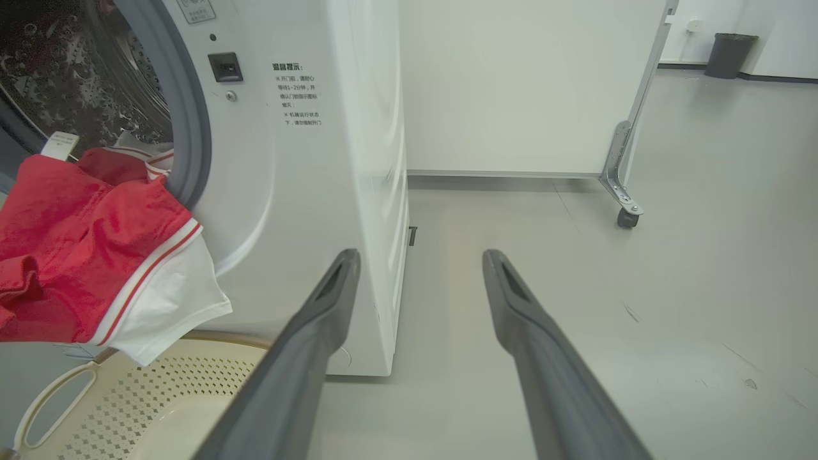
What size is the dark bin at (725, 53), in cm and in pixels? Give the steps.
True span ≈ 21.2 cm
Edge pixels: (712, 50), (744, 59)
Span in pixels = √((744 − 712)² + (59 − 50)²) = 33 px
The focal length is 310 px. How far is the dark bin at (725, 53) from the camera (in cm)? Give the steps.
Depth = focal length × true span ÷ span in pixels = 310 × 21.2 ÷ 33 = 199.2 cm
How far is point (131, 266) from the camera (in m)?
0.304
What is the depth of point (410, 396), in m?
0.492
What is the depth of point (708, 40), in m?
2.106
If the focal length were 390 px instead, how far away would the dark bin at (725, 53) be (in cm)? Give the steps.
Depth = focal length × true span ÷ span in pixels = 390 × 21.2 ÷ 33 = 250.5 cm
